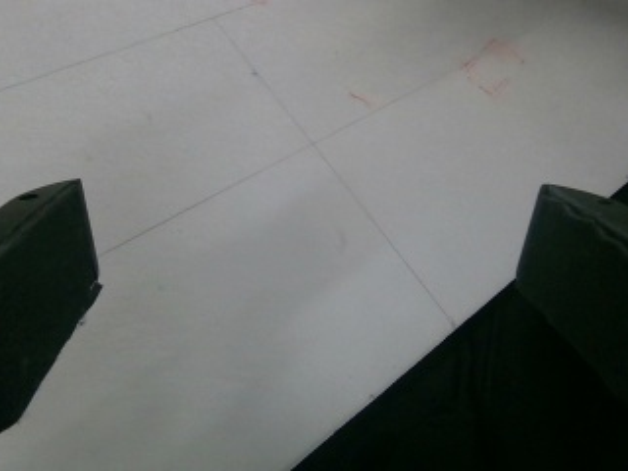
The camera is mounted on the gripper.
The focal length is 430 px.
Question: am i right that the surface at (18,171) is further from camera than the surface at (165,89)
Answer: no

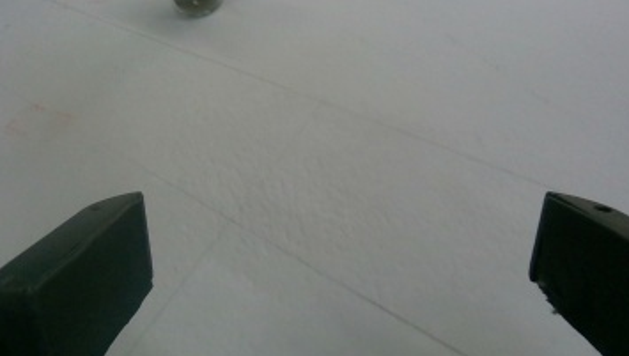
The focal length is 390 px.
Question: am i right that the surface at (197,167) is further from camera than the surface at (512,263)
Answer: yes

